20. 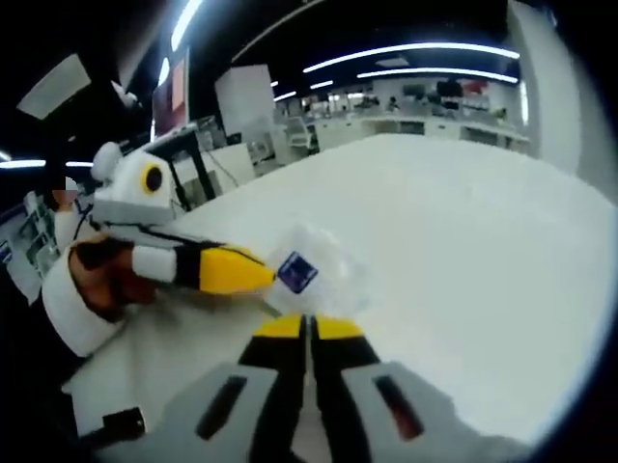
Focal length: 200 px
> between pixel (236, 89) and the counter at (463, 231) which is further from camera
pixel (236, 89)
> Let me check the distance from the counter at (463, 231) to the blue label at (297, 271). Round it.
7 inches
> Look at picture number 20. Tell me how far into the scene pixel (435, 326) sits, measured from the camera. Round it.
4 inches
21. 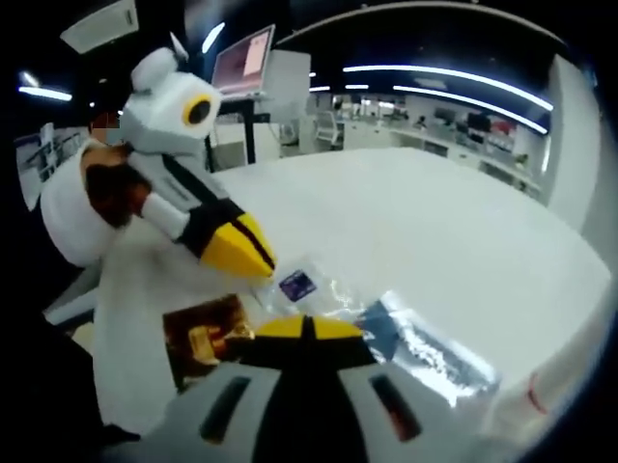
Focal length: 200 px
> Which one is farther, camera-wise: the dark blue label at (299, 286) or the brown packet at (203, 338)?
the dark blue label
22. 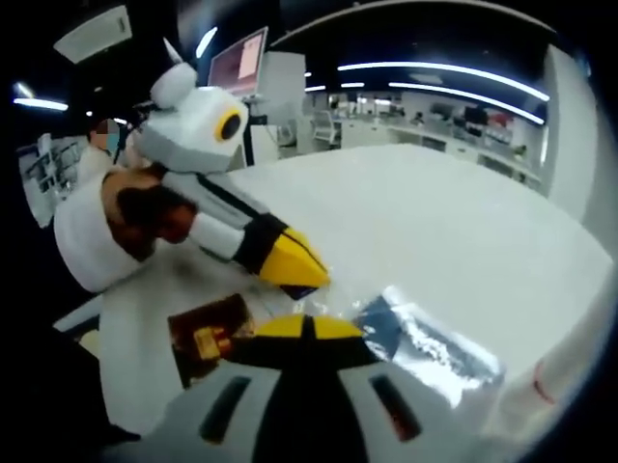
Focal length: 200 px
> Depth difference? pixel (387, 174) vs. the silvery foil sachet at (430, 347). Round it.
12 inches
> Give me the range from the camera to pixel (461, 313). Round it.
5 inches
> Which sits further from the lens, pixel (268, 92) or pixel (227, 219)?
pixel (268, 92)
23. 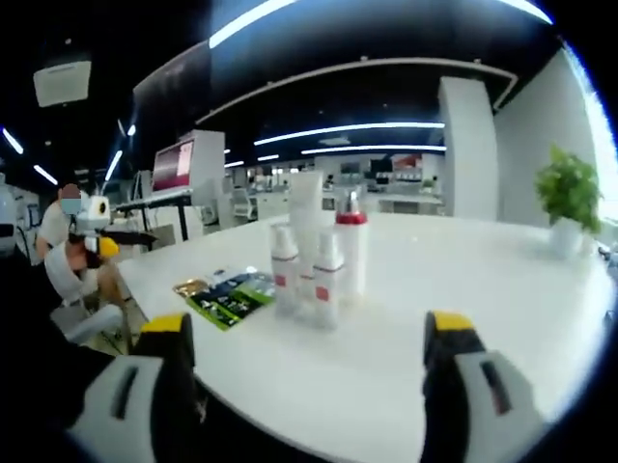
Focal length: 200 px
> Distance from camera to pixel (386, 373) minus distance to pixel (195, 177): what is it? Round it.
-153 inches
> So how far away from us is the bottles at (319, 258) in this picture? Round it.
8 inches
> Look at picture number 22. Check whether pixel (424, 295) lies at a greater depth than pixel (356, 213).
no
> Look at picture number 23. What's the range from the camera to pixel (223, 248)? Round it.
23 inches
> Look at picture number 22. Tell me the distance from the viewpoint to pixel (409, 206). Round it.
11 inches
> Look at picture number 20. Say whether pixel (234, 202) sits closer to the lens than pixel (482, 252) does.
no
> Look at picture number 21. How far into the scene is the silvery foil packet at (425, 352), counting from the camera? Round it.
4 inches
